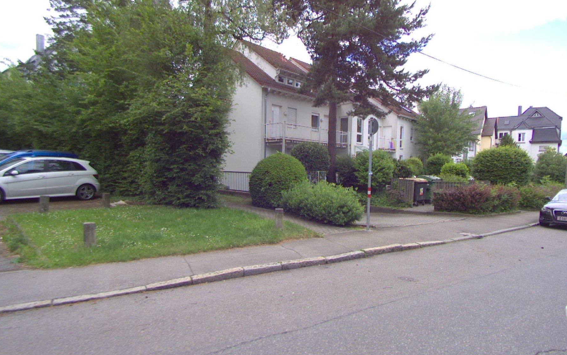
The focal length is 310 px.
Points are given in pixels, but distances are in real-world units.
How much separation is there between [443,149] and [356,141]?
10125 millimetres

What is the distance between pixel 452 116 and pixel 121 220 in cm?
3492

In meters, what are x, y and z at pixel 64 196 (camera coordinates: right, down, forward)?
(-8.51, 0.72, 11.97)

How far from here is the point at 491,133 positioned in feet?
205

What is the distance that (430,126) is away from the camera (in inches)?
1240

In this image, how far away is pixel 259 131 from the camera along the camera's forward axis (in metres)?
20.3

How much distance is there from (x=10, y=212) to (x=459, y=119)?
32.7 meters

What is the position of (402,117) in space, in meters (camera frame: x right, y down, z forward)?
(11.91, -5.76, 31.57)

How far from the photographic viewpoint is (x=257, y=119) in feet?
66.6

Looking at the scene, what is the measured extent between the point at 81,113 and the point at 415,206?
1545cm

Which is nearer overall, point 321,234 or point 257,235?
point 257,235

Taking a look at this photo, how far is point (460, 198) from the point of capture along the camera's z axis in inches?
509

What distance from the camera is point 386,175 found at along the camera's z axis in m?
16.4

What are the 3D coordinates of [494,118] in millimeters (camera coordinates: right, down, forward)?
(49338, -13156, 74027)

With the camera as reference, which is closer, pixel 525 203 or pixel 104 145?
pixel 104 145

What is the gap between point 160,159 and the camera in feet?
32.7

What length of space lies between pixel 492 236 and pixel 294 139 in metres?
13.2

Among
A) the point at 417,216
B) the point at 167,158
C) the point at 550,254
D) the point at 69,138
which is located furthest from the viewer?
the point at 69,138

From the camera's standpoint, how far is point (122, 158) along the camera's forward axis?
40.2 ft

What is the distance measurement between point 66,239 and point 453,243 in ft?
29.0

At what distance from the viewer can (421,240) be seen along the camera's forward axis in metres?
7.89

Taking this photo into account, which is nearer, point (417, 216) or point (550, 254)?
point (550, 254)

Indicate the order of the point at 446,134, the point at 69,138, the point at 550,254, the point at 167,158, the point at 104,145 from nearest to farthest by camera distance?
the point at 550,254, the point at 167,158, the point at 104,145, the point at 69,138, the point at 446,134
